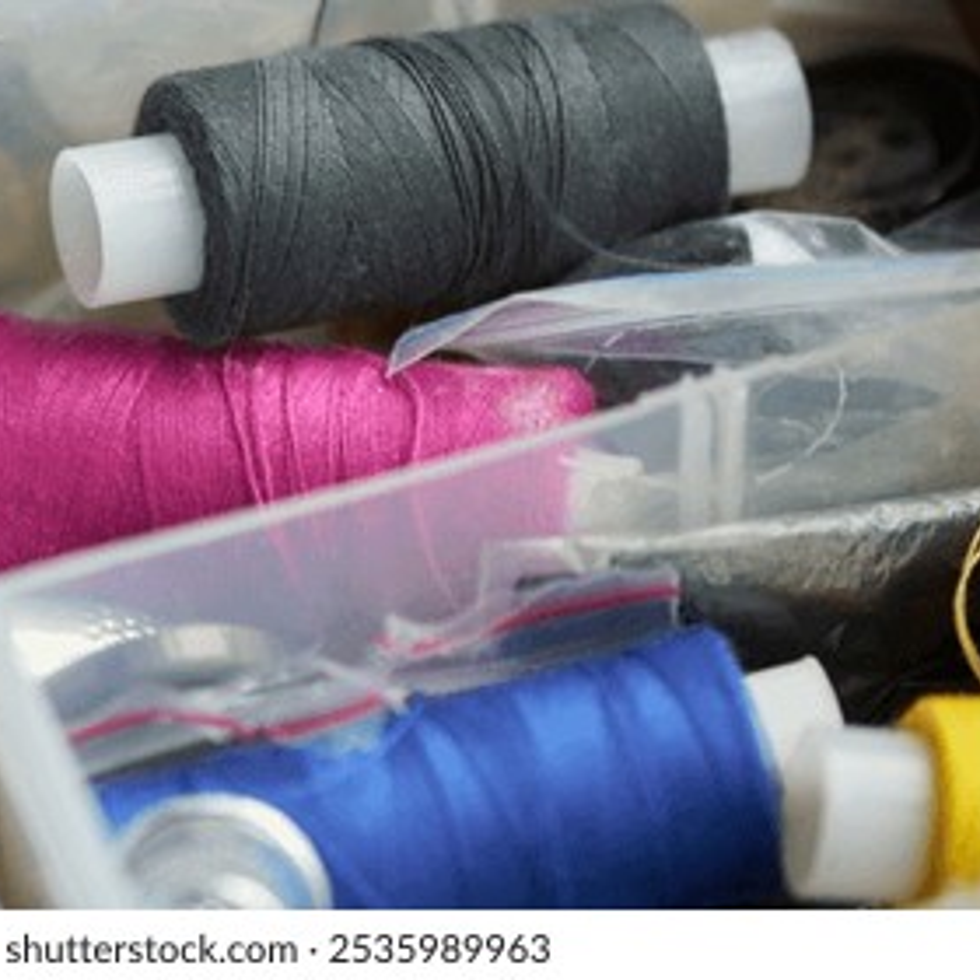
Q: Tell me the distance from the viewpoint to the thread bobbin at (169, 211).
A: about 0.355 m
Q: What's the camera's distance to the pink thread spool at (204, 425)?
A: about 0.354 m
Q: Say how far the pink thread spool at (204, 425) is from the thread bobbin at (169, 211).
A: about 0.017 m
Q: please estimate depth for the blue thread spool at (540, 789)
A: about 0.325 m
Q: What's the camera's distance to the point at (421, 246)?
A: about 0.358 m
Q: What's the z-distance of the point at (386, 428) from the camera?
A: about 0.353 m
